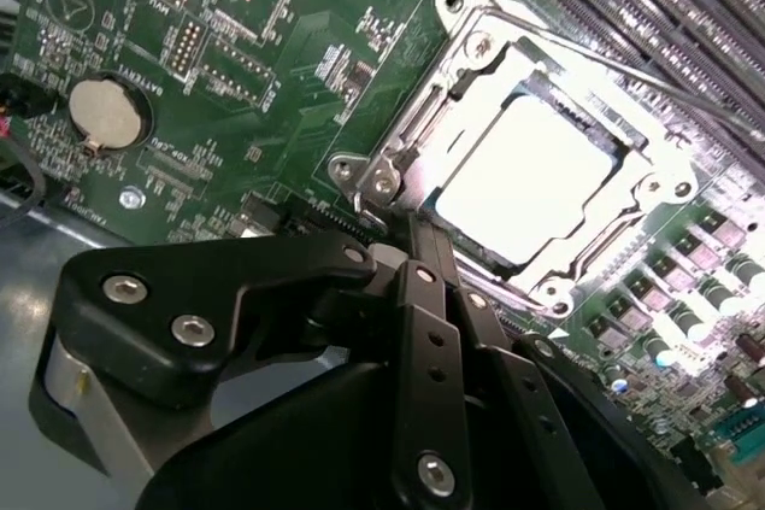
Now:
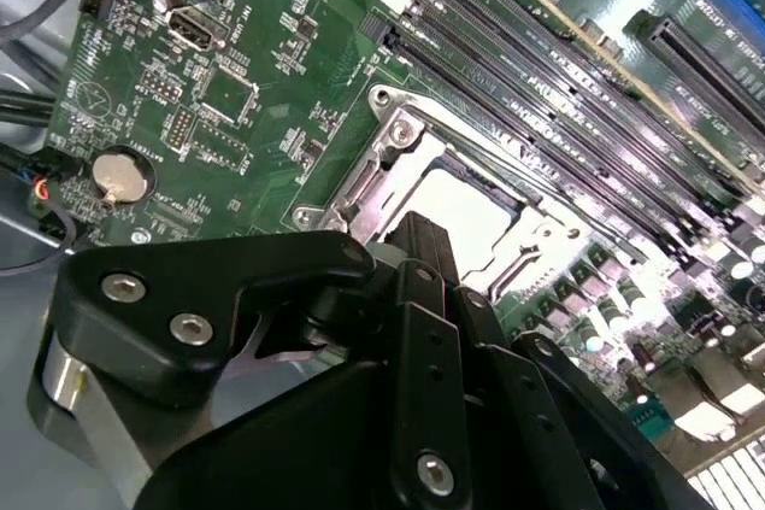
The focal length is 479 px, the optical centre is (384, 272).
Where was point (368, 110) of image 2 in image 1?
[433, 19]
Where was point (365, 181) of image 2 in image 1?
[428, 115]
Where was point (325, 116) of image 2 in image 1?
[377, 28]
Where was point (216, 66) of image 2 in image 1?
out of view
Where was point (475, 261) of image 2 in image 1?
[558, 225]
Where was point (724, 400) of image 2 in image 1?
out of view
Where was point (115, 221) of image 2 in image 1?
[98, 178]
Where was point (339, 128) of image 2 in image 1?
[394, 45]
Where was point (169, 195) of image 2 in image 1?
[169, 141]
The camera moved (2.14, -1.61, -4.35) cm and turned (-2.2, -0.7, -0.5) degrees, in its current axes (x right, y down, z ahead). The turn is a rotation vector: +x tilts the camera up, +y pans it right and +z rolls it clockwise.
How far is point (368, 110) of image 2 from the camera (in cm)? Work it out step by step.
In image 1: (433, 19)
Lens distortion: small
Corrected for the turn = (433, 19) rotated by (2.2, 0.7, 0.5) degrees = (442, -5)
Disparity in y = -5 - 110 = -115 px
Pixels from centre = -5 - 272 = -277 px
Depth = (focal length * move down - pixels from centre * move ahead) / disparity = (479 * (-1.61) - (-277) * (-4.35)) / (-115) = (-771.19 - 1204.95) / (-115) = -1976.14 / (-115) = 17.2 cm
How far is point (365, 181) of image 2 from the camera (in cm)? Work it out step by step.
In image 1: (428, 115)
Lens distortion: small
Corrected for the turn = (428, 115) rotated by (2.2, 0.7, 0.5) degrees = (436, 95)
Disparity in y = 95 - 181 = -86 px
Pixels from centre = 95 - 272 = -177 px
Depth = (focal length * move down - pixels from centre * move ahead) / disparity = (479 * (-1.61) - (-177) * (-4.35)) / (-86) = (-771.19 - 769.95) / (-86) = -1541.14 / (-86) = 17.9 cm
